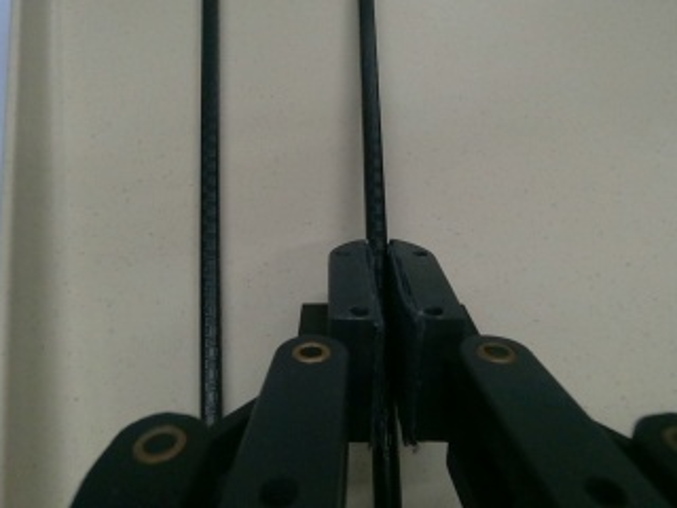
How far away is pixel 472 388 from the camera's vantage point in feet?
0.21

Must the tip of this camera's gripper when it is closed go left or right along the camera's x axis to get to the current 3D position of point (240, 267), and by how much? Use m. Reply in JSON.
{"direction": "left", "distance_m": 0.035}

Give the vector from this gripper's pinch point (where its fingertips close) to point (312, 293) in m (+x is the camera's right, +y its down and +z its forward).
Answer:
(-0.015, 0.003, 0.011)

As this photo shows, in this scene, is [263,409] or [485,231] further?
[485,231]

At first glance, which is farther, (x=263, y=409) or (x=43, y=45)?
(x=43, y=45)

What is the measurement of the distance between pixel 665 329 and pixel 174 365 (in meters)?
0.13

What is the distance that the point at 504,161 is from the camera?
14.5cm

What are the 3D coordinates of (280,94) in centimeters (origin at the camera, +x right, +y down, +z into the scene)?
(-1.9, -5.3, 15.0)

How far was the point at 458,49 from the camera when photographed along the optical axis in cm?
16.5

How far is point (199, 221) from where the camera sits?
130 millimetres

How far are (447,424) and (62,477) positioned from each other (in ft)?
0.28

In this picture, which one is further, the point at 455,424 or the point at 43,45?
the point at 43,45

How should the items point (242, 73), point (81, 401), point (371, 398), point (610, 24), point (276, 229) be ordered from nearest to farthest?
point (371, 398)
point (81, 401)
point (276, 229)
point (242, 73)
point (610, 24)

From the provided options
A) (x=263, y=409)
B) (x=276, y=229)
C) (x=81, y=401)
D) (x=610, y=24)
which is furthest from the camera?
(x=610, y=24)

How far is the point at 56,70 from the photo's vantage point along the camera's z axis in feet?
0.49

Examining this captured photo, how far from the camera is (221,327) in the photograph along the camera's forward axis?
0.12 m

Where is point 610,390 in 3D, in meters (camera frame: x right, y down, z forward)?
(0.069, 0.035, 0.118)

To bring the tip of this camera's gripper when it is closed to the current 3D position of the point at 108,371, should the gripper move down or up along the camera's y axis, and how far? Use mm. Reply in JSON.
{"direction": "down", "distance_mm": 21}

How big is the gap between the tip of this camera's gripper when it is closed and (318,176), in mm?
42

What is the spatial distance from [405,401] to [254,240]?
67 mm

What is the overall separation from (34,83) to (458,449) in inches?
6.28

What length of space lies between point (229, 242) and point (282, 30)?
0.09 metres

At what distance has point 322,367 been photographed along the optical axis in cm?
6.6

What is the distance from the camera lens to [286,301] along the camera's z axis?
0.12m

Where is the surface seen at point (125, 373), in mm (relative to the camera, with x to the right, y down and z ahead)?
(-52, 29, 111)

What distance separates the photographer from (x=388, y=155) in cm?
14.3

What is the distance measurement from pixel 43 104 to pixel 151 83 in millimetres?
33
